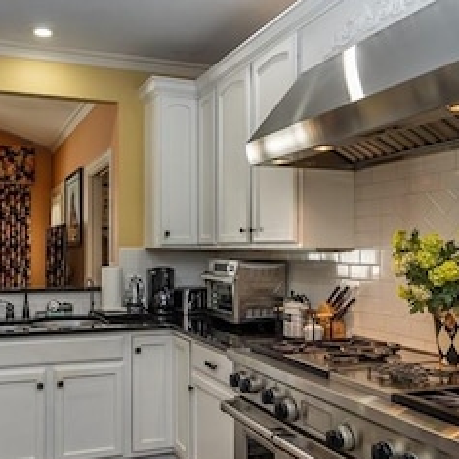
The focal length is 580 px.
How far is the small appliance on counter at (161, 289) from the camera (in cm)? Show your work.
Edges: (161, 265), (161, 317)
Real size: about 36.2 cm
Apparent size = 317 - 265 = 52 px
Depth = focal length * real size / apparent size = 580 * 36.2 / 52 = 403.8 cm
